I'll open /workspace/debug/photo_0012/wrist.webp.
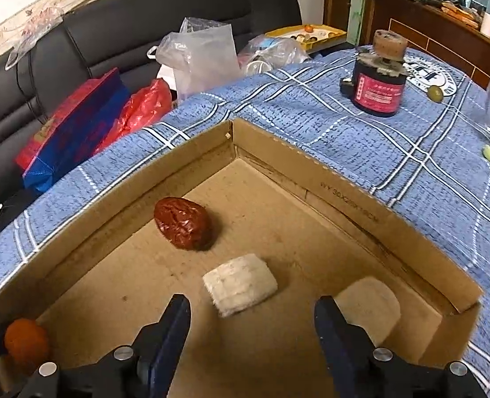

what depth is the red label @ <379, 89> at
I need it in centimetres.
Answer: Approx. 23.2 cm.
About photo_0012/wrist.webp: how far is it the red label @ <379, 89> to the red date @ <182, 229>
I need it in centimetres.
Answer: Approx. 22.6 cm.
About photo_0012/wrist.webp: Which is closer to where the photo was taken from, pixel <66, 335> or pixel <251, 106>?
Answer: Pixel <66, 335>.
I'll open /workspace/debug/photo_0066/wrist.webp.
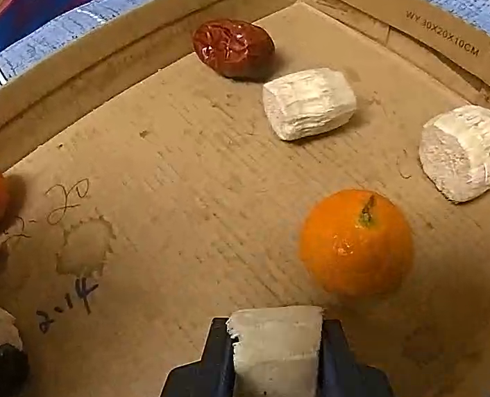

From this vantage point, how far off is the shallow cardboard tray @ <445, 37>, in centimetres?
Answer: Approx. 17.5 cm.
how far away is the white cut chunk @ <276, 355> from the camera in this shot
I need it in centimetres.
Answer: Approx. 10.3 cm.
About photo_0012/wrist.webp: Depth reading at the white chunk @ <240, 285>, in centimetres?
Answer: Approx. 12.5 cm.
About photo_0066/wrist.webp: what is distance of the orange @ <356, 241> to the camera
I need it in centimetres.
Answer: Approx. 11.9 cm.
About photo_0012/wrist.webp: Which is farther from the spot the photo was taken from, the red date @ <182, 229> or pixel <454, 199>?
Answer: Pixel <454, 199>.
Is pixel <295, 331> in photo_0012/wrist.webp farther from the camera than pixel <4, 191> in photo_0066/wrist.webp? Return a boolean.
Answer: False
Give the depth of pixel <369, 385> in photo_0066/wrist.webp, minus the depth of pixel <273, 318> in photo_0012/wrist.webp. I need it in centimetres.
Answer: -5.0 cm.
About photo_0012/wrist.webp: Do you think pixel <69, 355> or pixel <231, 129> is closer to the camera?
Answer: Pixel <69, 355>.
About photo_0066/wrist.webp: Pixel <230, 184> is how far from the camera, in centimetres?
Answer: Approx. 16.7 cm.
